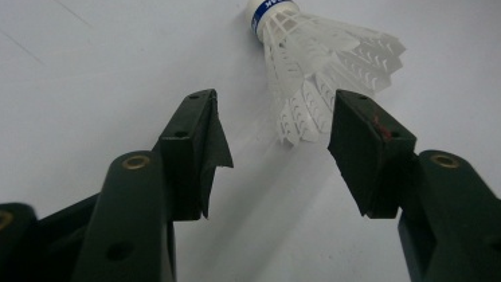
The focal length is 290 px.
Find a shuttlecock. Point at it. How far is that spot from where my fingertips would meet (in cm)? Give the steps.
Where the fingertips would meet: at (273, 119), depth ~ 10.8 cm
Shuttlecock: at (327, 55), depth ~ 9.6 cm
Ahead = object depth - fingertip depth = 9.6 - 10.8 = -1.2 cm
Right of the fingertips ~ 1.7 cm
Down from the fingertips ~ -2.0 cm
Total distance = sqrt(ahead**2 + right**2 + down**2) = sqrt((-1.2)**2 + 1.7**2 + (-2.0)**2) = 2.9 cm
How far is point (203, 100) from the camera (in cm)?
10.1
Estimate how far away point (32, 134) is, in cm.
13.9
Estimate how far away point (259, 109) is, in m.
0.155
